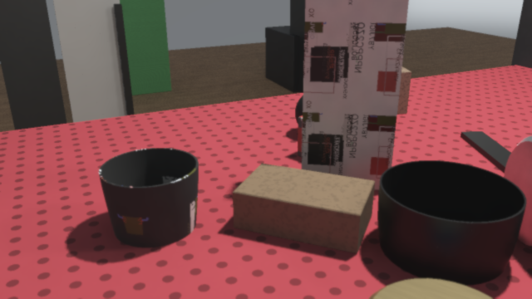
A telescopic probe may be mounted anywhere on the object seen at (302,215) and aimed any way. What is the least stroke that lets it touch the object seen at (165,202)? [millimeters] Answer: 28
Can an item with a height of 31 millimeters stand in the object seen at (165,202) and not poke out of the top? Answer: yes
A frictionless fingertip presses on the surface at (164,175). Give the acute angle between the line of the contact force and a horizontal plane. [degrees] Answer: 6
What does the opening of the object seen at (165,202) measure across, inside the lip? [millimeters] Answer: 73
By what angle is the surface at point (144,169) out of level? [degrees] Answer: 85
